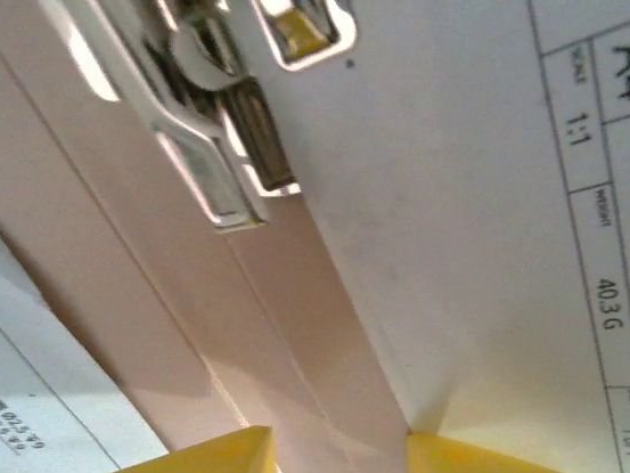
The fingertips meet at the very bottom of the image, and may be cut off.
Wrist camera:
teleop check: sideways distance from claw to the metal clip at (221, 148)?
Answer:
Left 17 mm
